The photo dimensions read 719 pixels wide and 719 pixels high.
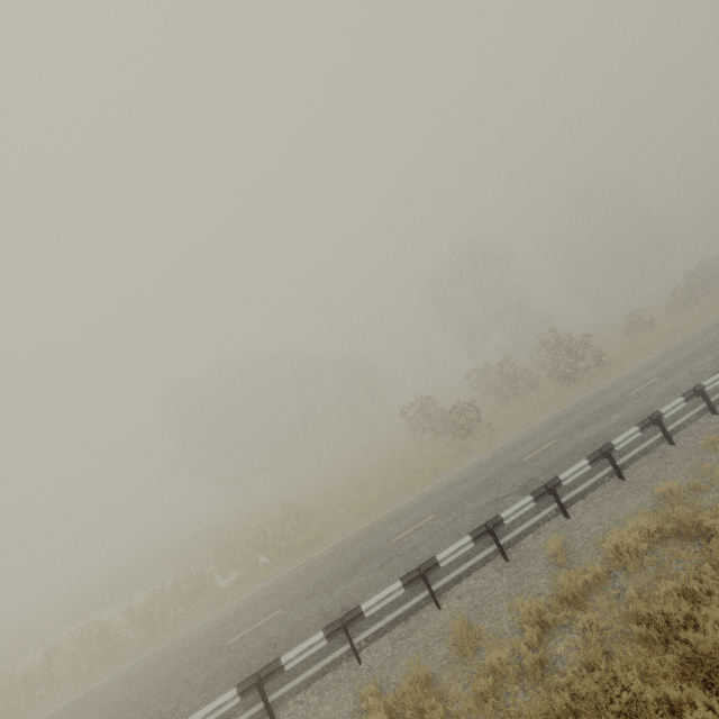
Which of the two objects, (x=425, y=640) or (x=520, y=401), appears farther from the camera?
(x=520, y=401)

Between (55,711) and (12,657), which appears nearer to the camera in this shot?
(55,711)

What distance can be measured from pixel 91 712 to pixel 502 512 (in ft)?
44.8

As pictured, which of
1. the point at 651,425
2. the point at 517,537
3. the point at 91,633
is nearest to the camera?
the point at 517,537

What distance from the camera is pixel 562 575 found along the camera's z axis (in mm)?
7008

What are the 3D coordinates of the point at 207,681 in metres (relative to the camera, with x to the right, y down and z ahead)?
(-4.01, 8.48, 9.47)

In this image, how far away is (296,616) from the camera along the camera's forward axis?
34.6 ft

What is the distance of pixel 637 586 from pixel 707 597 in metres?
1.19

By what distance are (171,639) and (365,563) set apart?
889cm

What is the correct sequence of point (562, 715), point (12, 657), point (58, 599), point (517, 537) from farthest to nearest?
point (58, 599)
point (12, 657)
point (517, 537)
point (562, 715)

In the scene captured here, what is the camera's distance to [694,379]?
1359 cm

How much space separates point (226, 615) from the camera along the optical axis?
13312 millimetres

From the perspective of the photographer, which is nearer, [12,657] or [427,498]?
[427,498]

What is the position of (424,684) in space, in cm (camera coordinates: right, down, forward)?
(109, 547, 605)

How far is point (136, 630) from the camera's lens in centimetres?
1584

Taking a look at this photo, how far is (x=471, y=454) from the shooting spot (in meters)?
19.0

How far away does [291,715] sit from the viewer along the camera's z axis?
23.9 feet

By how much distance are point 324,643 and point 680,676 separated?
20.6 feet
